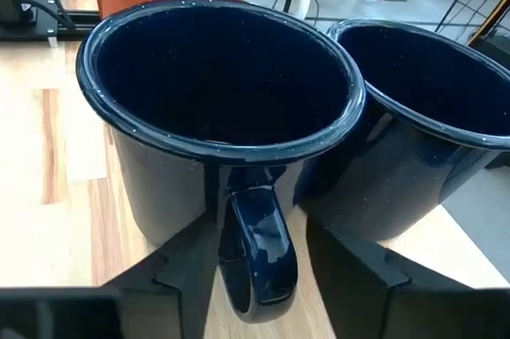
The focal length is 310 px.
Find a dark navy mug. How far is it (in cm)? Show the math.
Position in the image: (454, 112)
Edge pixels: (417, 220), (442, 37)
Size in pixels = √((442 - 417)² + (220 - 37)²) = 185 px
Physical size ≈ 10.3 cm
Distance = focal length × physical size / size in pixels = 310 × 10.3 / 185 = 17.3 cm
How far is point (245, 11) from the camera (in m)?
0.14
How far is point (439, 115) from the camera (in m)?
0.17
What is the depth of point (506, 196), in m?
1.79
